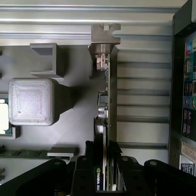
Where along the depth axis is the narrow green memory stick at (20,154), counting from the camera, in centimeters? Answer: approximately 21.8 centimeters
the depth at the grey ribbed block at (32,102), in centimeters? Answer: approximately 9.2 centimeters
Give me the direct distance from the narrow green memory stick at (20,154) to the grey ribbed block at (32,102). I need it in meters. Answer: approximately 0.163 meters
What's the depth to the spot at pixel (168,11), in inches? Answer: approximately 9.2 inches
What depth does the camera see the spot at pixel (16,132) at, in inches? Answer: approximately 8.8 inches
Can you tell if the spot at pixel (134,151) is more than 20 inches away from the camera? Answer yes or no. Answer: no
